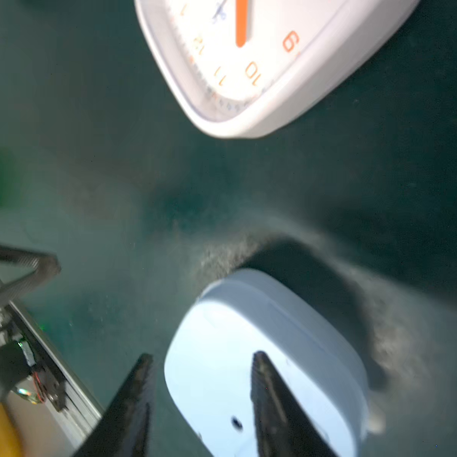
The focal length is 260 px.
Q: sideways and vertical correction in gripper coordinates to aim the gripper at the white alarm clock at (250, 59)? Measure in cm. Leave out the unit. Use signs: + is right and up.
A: [1.9, 9.6]
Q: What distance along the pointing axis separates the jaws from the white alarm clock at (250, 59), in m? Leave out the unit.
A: 0.046
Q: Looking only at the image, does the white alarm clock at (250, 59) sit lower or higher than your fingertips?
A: higher
